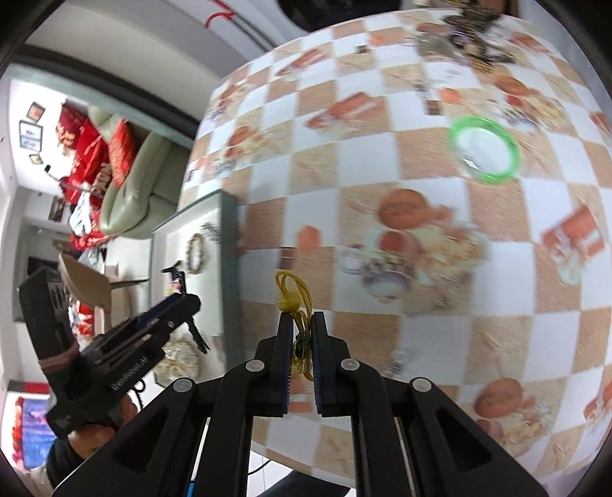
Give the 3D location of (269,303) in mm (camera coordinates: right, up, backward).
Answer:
(-35, -48, -267)

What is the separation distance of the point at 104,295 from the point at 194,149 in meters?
1.390

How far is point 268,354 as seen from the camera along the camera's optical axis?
0.087m

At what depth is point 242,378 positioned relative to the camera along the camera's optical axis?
2.67 inches

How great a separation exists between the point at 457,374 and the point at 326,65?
440 millimetres

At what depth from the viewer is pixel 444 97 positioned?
18.5 cm

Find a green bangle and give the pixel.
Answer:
(485, 149)

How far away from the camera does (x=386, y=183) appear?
8.49 inches

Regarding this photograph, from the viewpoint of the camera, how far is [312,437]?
0.208 metres

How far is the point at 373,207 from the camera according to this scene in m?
0.219

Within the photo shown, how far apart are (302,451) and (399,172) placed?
32.5 centimetres

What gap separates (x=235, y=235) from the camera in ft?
0.999

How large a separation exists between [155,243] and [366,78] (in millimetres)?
453

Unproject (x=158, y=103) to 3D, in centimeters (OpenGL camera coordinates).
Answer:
(-61.7, 68.9, -71.5)

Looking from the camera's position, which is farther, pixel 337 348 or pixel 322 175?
pixel 322 175

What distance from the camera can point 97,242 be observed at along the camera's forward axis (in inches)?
89.20

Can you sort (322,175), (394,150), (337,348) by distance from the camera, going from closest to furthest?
(337,348), (394,150), (322,175)

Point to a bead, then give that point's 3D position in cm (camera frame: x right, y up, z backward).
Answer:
[290, 301], at (-0.5, -2.1, -12.3)

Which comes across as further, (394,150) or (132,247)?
(132,247)
